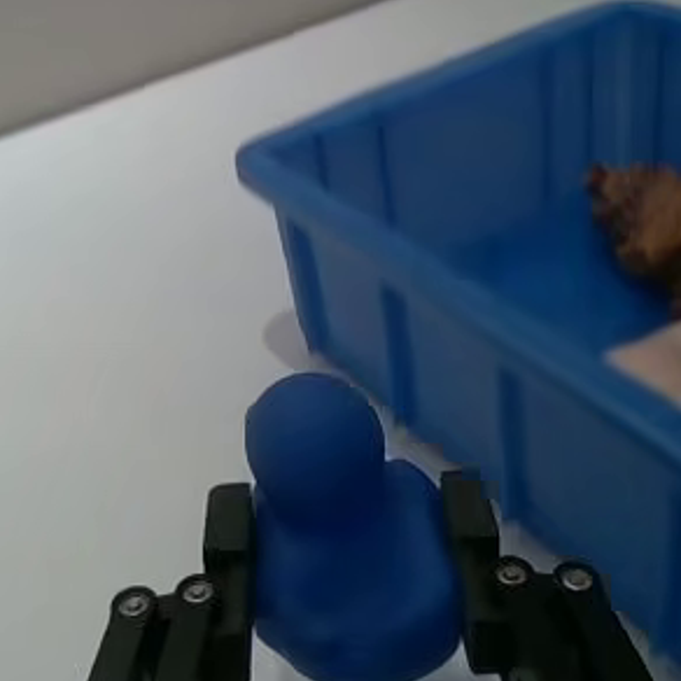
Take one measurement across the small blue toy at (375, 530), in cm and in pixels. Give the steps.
Actual span ≈ 3.4 cm
Endpoints: (257, 537), (441, 527)
Span in the image = sqrt((441 - 257)^2 + (537 - 527)^2) = 184 px
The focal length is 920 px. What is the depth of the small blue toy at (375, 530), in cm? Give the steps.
Depth = focal length * actual span / span in the image = 920 * 3.4 / 184 = 17.0 cm
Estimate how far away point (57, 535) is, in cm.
25.0
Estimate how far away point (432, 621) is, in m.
0.161
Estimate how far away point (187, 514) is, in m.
0.251
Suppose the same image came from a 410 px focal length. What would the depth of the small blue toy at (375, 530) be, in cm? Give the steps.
Depth = focal length * actual span / span in the image = 410 * 3.4 / 184 = 7.6 cm
